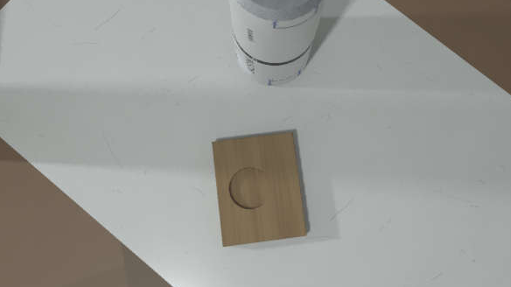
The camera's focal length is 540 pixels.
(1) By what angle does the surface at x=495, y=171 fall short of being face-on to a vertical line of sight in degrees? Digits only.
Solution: 0
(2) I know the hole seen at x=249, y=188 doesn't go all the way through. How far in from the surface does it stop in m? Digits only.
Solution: 0.005
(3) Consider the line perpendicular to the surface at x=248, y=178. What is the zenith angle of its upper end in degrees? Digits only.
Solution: 0
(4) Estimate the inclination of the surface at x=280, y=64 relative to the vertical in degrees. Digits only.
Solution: 0
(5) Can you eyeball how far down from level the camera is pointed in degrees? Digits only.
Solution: 81
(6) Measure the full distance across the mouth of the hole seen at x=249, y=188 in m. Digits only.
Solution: 0.028
